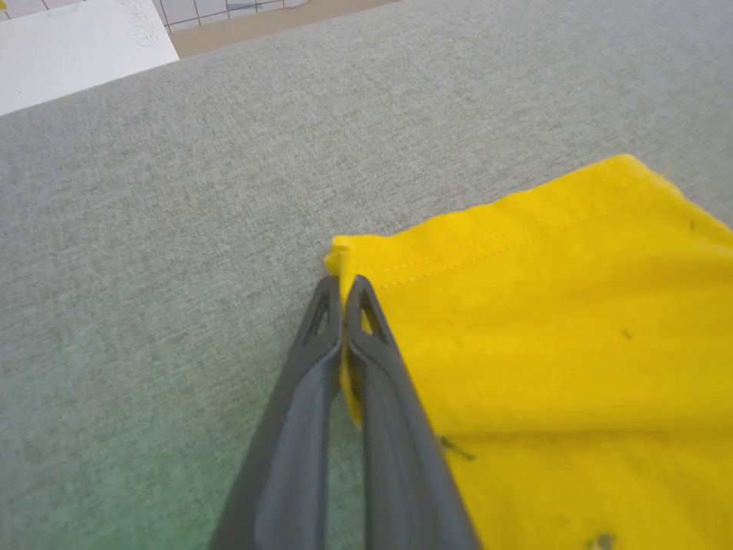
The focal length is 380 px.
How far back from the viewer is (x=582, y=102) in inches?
5.63

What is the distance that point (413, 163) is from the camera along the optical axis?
0.119m

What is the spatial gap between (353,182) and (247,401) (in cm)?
6.9

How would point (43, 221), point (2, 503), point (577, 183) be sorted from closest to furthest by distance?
point (2, 503), point (43, 221), point (577, 183)

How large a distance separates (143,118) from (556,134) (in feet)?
0.467

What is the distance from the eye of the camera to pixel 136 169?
0.106 metres

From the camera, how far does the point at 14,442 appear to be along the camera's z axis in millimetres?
74

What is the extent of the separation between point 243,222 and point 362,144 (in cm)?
4.7

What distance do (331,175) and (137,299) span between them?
65mm

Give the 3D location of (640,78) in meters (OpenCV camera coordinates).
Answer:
(0.112, -0.081, 0.156)

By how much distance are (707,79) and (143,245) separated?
231 millimetres

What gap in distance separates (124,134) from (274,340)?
86 millimetres

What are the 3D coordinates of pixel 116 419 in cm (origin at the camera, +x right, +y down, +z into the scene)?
(-5.7, 3.3, 7.9)

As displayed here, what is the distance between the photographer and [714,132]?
0.147 m

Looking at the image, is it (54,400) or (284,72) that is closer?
(54,400)

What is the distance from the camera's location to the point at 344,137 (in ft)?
0.397

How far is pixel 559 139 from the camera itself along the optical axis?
0.133 m

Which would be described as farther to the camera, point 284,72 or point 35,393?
point 284,72

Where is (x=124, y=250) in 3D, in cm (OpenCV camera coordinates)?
(-6.6, -0.7, 9.4)

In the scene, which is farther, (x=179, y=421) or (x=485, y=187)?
(x=485, y=187)

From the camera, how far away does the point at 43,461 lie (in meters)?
0.074

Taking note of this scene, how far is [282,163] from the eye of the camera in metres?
0.113

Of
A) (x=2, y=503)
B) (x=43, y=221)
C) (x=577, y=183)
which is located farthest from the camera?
(x=577, y=183)
